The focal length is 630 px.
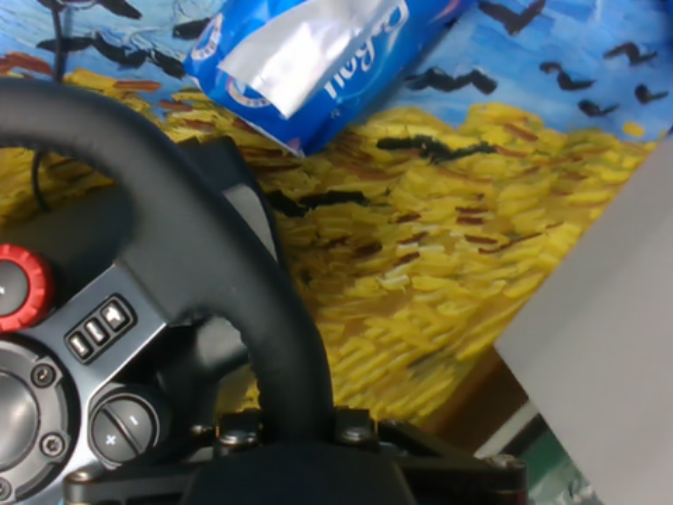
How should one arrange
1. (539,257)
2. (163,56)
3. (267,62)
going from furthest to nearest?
1. (539,257)
2. (163,56)
3. (267,62)

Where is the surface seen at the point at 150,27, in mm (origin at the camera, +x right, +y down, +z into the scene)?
(-99, -119, 332)

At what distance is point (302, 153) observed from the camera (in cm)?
37.2

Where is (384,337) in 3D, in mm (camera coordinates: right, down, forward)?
(42, 75, 560)

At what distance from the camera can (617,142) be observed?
494mm

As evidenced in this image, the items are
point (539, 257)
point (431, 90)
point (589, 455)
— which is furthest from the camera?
point (589, 455)

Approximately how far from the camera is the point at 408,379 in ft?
2.00

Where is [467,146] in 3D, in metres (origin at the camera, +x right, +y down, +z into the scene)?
(0.093, -0.075, 0.454)

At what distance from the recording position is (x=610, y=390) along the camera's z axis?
0.67 meters

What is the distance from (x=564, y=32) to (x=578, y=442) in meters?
0.46

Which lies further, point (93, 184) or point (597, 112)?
point (597, 112)

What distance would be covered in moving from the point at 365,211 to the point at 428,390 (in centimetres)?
25.0

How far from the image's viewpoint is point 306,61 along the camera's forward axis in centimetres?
31.2

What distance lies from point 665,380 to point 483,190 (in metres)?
0.30

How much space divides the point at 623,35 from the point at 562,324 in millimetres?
366

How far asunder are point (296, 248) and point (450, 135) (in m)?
0.14

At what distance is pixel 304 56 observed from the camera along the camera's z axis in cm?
31.0

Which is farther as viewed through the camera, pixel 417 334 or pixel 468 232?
pixel 417 334

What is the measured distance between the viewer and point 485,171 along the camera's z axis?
47.5cm

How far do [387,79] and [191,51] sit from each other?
107 millimetres

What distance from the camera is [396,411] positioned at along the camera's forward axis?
0.64 meters

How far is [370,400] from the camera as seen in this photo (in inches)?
24.10

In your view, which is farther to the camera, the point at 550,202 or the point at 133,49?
the point at 550,202
